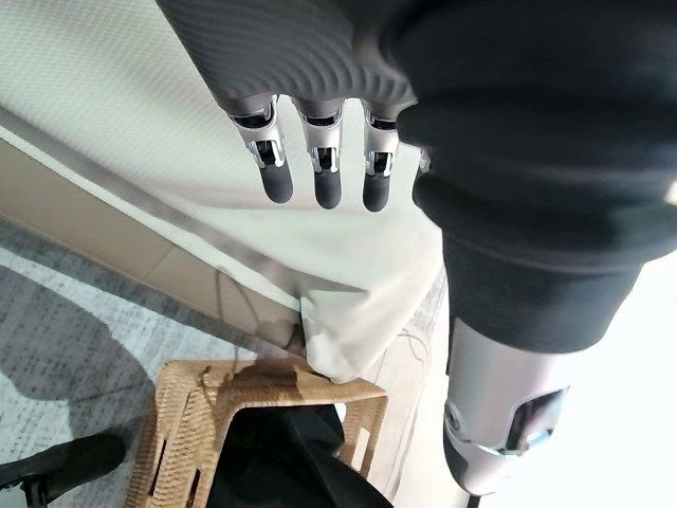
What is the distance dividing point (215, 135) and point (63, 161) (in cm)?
12.8

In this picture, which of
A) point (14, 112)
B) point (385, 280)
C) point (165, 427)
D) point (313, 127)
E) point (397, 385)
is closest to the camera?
point (313, 127)

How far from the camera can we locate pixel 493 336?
64 mm

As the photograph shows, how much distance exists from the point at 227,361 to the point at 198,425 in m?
0.212

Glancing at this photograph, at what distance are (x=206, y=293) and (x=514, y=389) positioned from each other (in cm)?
37.1

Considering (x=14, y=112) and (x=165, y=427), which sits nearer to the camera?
(x=14, y=112)

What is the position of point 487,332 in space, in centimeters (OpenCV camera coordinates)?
(2.8, 1.2, 6.5)

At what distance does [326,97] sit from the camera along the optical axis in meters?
0.081

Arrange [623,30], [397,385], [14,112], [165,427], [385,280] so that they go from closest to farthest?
[623,30], [14,112], [385,280], [165,427], [397,385]

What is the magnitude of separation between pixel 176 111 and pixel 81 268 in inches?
14.23

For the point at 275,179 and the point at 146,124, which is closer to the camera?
the point at 275,179

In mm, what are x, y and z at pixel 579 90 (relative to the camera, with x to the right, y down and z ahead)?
(29, -23, 42)

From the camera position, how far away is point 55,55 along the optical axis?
7.94 inches

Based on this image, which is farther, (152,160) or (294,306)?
(294,306)

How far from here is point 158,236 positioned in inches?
12.82

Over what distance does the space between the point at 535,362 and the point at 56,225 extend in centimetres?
36.9

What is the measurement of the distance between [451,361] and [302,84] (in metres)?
0.075

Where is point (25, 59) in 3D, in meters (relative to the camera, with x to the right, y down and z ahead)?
(-0.198, -0.132, 0.201)

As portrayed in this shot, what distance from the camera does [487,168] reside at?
51 millimetres

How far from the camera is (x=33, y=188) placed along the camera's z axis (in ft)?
0.873

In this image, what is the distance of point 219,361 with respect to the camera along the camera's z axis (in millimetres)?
617

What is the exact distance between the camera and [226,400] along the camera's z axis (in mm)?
418

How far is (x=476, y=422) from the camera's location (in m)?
0.078
